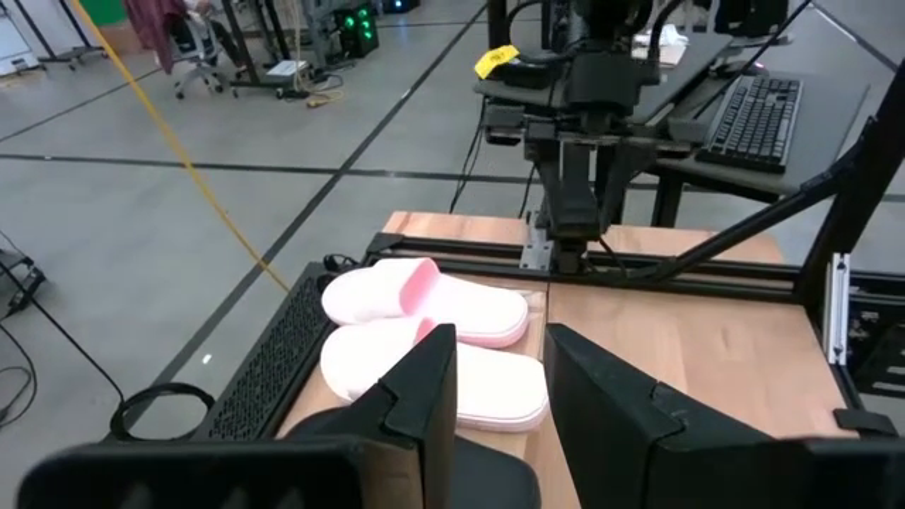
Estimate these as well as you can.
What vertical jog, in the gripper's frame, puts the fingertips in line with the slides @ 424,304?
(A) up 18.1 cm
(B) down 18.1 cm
B
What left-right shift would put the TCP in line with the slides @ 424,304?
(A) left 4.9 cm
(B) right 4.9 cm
A
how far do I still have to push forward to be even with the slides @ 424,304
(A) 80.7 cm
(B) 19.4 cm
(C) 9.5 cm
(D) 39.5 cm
D
